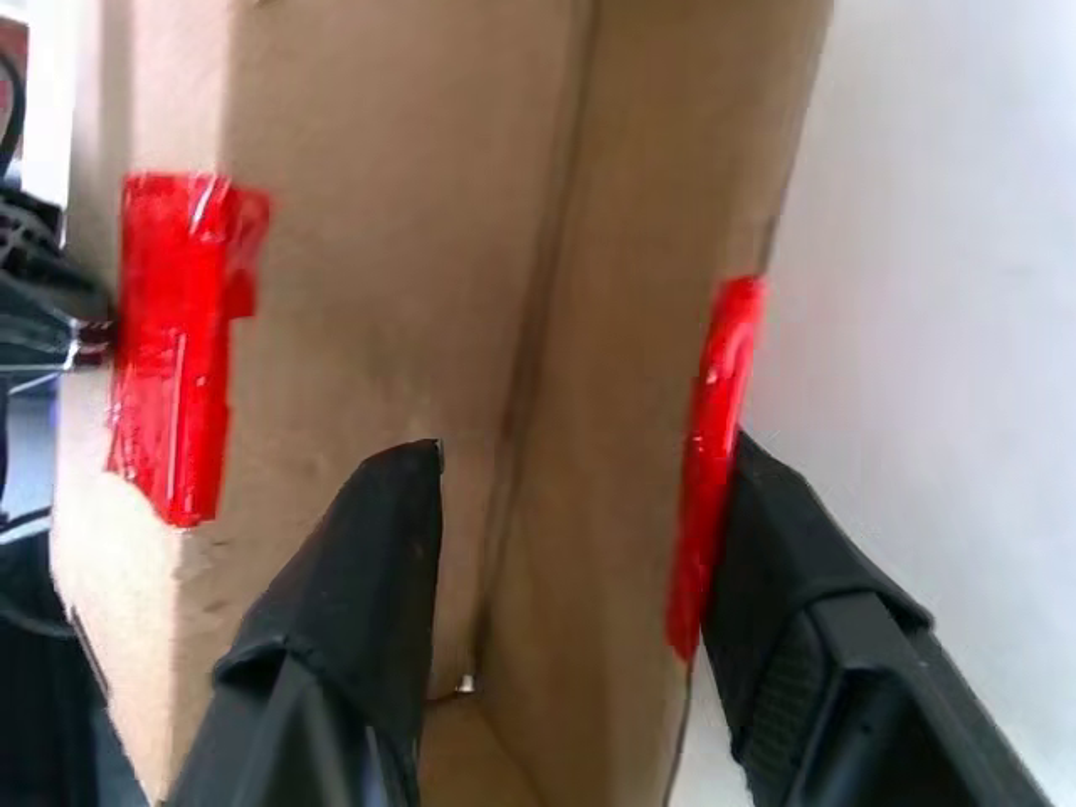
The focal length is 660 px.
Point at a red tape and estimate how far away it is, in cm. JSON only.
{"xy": [737, 306], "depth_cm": 6.4}
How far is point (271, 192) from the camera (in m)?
0.08
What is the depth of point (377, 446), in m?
0.10
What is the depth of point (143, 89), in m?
0.09
